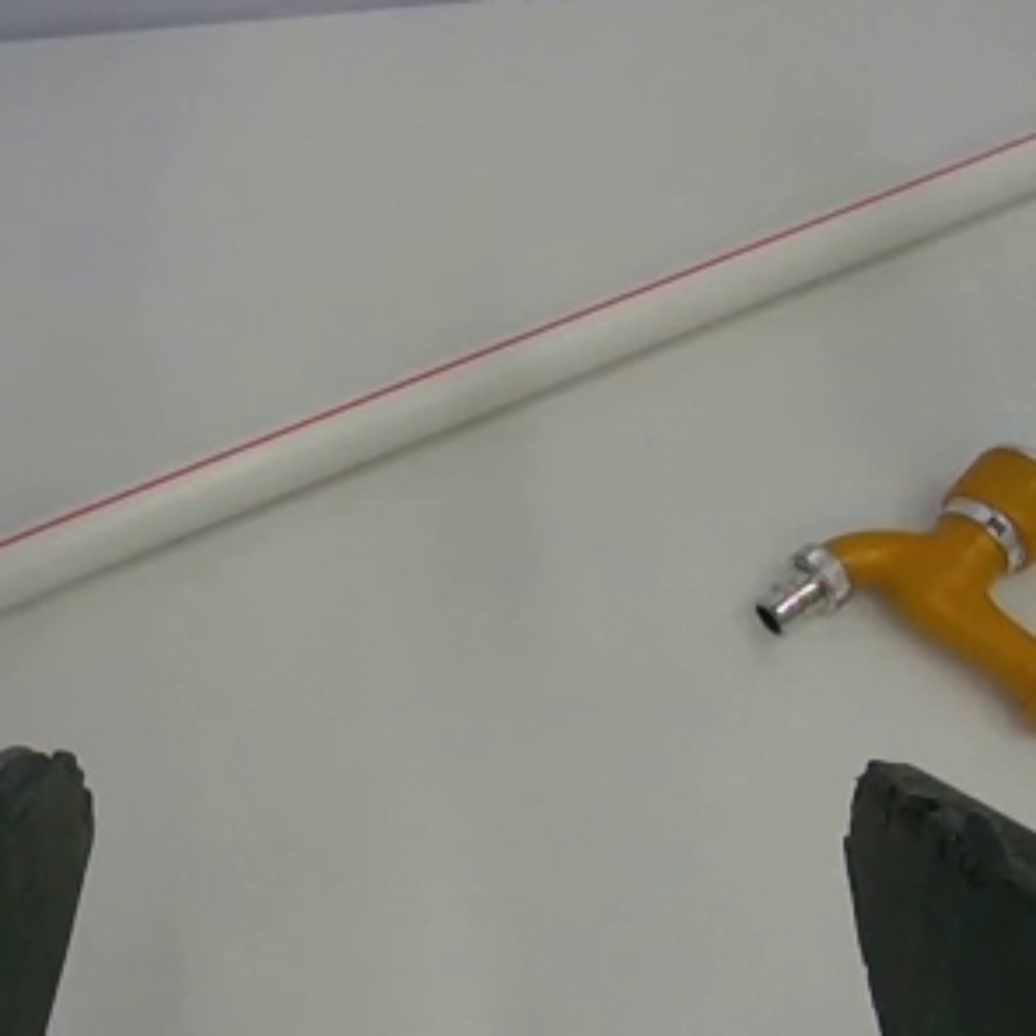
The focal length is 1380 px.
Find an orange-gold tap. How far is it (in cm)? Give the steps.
Position in the image: (953, 575)
Endpoints: (944, 648), (1020, 449)
Apparent span = √((1020 - 944)² + (648 - 449)²) = 213 px
Actual span ≈ 7.2 cm
Depth = focal length · actual span / apparent span = 1380 · 7.2 / 213 = 46.6 cm
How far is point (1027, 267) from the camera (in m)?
0.548
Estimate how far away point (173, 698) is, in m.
0.455
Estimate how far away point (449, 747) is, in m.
0.440
